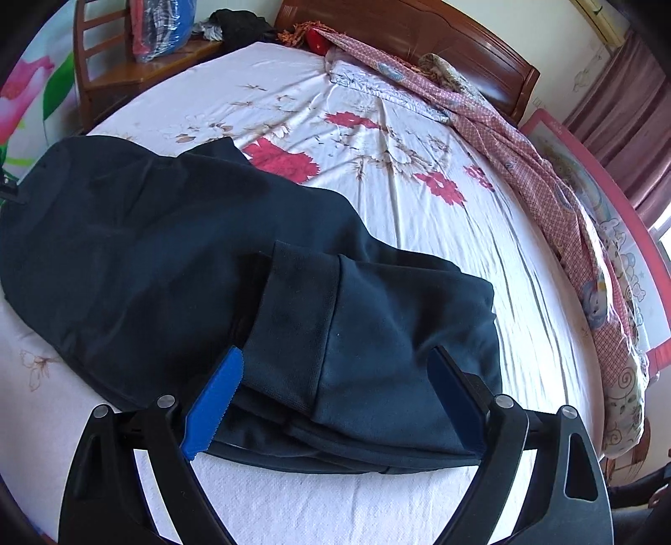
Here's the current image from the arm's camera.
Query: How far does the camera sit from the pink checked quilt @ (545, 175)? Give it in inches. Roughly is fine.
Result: The pink checked quilt @ (545, 175) sits about 22 in away.
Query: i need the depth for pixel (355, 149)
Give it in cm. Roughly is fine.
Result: It's 38 cm away.
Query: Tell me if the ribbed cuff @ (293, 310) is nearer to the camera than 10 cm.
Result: No.
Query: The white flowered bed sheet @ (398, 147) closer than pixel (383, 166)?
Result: No.
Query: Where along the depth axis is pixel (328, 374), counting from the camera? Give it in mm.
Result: Its depth is about 140 mm.
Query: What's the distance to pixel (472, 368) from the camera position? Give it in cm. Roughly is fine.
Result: The camera is 20 cm from pixel (472, 368).
